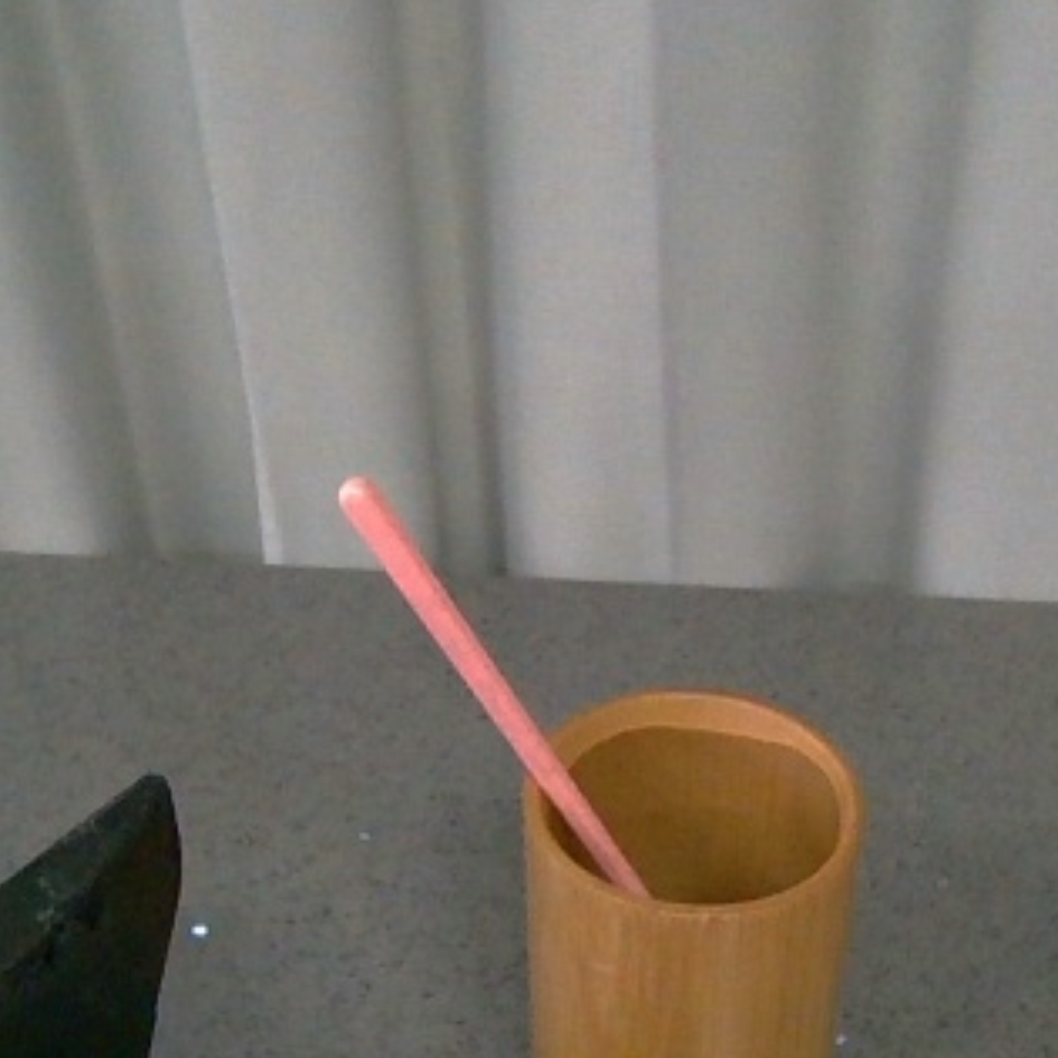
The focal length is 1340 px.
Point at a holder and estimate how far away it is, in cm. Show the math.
Pixel: (693, 1042)
Endpoints: (532, 979), (841, 979)
Span in pixels = 841 − 532 = 309 px
True span ≈ 7.5 cm
Distance = focal length × true span ÷ span in pixels = 1340 × 7.5 ÷ 309 = 32.5 cm
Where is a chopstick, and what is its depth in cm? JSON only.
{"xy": [481, 676], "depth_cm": 30.7}
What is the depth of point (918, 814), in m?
0.51
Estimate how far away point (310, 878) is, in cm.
48.2
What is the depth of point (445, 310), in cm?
62.6
